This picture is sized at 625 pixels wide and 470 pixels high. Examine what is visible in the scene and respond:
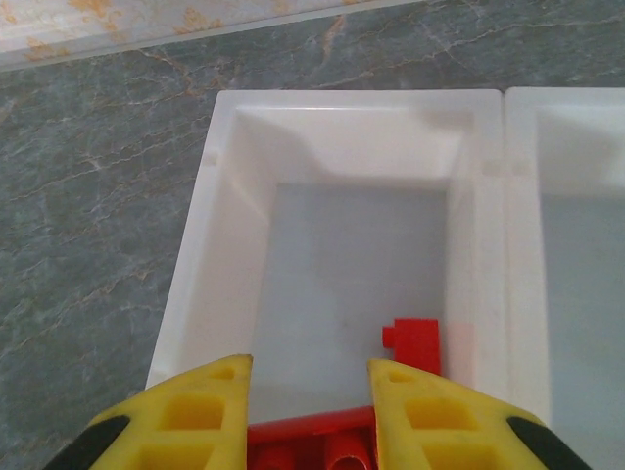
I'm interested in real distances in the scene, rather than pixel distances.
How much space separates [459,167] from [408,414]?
0.429 feet

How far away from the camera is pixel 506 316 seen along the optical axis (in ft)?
0.401

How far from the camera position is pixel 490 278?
128mm

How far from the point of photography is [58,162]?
28.0 cm

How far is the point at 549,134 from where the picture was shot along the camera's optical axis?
15.1 cm

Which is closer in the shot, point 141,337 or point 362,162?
point 362,162

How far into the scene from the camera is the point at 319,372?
200 mm

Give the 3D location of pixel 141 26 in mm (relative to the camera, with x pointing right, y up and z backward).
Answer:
(-139, 170, -309)

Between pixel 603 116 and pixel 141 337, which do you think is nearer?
pixel 603 116

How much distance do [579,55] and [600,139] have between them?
0.120 m

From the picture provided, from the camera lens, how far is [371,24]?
270 mm

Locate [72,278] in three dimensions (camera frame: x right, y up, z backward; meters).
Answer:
(-0.155, -0.028, -0.247)

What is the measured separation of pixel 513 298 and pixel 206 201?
0.119 meters

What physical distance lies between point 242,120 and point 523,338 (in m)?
0.139

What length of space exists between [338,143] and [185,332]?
0.352 ft

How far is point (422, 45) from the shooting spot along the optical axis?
0.256 m

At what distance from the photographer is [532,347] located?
4.61 inches

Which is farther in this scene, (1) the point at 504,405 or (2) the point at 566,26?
(2) the point at 566,26

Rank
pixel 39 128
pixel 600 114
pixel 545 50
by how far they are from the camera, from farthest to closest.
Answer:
pixel 39 128
pixel 545 50
pixel 600 114

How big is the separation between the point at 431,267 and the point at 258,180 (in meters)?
0.103

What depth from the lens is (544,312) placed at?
12.0 centimetres

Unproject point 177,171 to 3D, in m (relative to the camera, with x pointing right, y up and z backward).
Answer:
(-0.091, 0.043, -0.259)

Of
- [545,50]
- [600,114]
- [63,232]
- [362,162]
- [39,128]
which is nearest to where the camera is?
[600,114]
